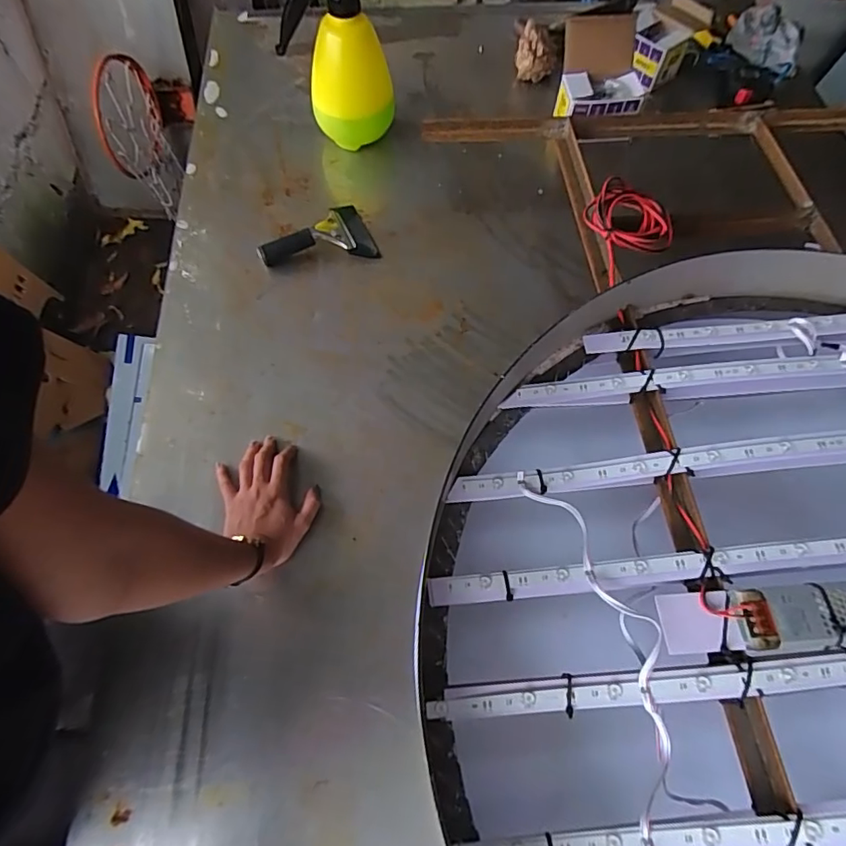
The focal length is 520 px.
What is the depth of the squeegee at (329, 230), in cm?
81.9
